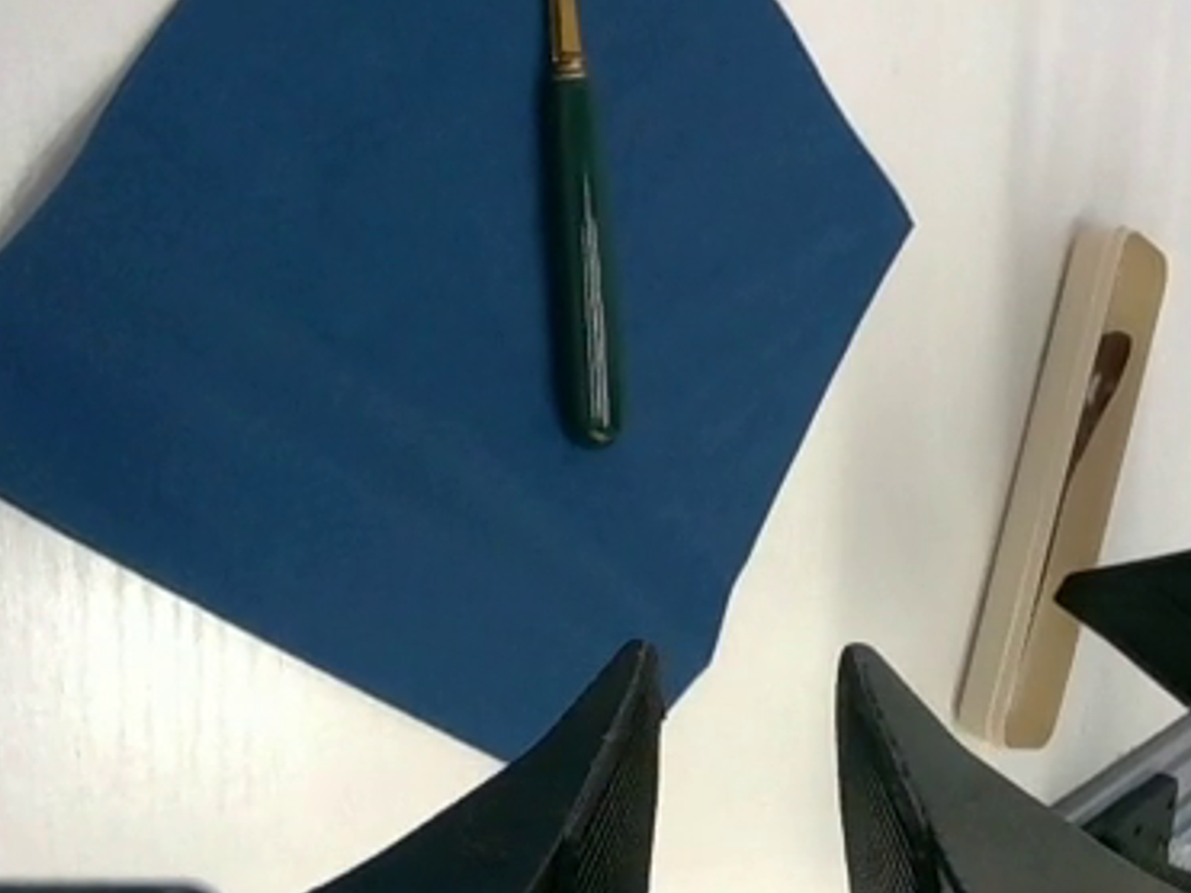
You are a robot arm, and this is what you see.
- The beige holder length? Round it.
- 20 cm
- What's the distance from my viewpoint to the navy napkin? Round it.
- 23 cm
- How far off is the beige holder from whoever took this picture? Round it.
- 47 cm
